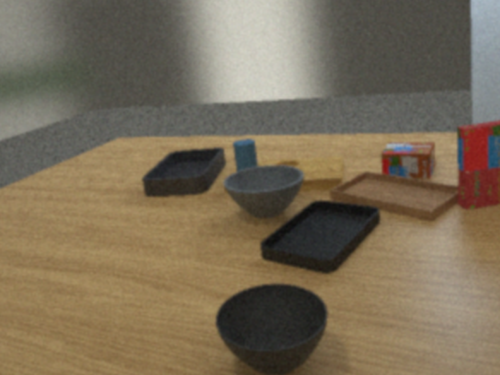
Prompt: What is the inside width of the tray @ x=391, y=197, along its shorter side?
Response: 8 cm

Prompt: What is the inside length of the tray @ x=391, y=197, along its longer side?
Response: 13 cm

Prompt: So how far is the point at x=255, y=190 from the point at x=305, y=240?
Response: 14 cm

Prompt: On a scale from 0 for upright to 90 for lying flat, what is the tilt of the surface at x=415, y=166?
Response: 0°

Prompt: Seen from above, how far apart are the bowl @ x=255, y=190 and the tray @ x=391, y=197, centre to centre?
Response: 16 cm

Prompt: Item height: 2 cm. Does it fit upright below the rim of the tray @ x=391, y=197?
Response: no

